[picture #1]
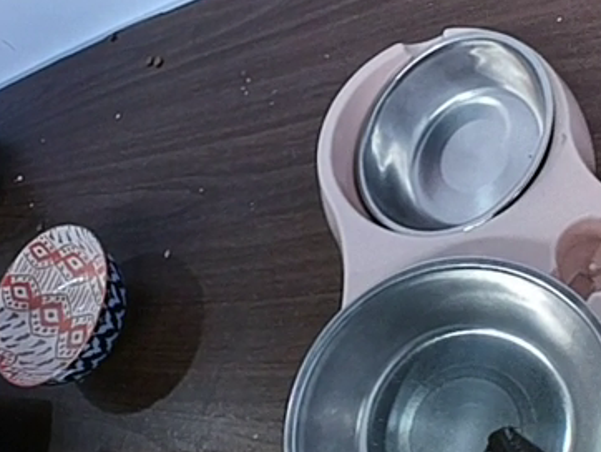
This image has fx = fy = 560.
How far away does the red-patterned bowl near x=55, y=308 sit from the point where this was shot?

36.2 centimetres

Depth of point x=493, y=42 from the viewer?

28.2 centimetres

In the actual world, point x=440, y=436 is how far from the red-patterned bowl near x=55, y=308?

26.5 centimetres

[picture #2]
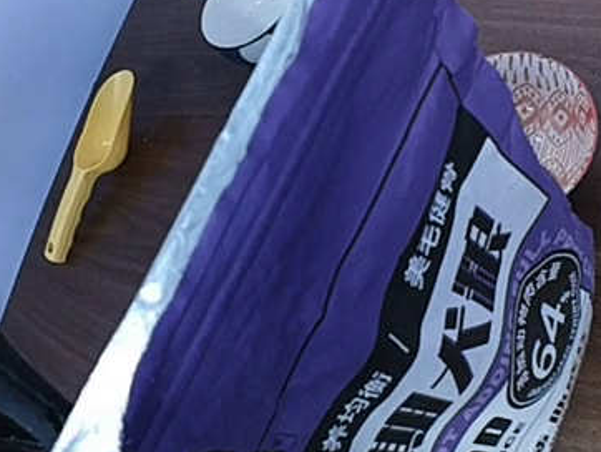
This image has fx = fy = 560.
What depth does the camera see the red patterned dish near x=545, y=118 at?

36.9 centimetres

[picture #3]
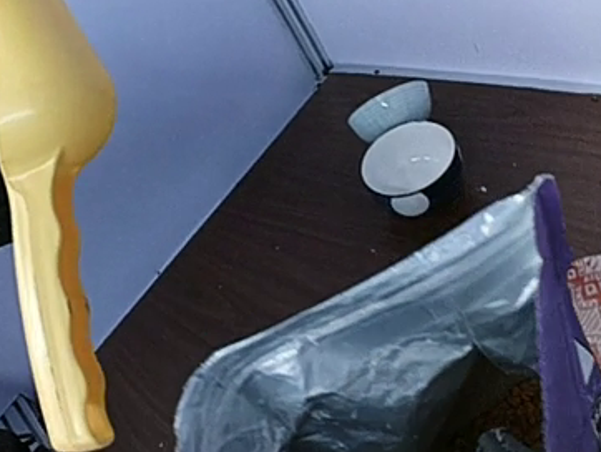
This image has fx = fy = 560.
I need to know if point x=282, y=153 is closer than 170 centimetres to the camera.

yes

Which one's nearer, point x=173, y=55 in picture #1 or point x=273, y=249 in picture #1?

point x=273, y=249 in picture #1

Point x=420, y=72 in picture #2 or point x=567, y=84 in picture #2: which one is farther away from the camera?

point x=567, y=84 in picture #2

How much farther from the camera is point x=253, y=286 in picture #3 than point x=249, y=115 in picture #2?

59.0 centimetres

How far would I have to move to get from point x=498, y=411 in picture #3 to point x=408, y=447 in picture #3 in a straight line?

22.7 centimetres

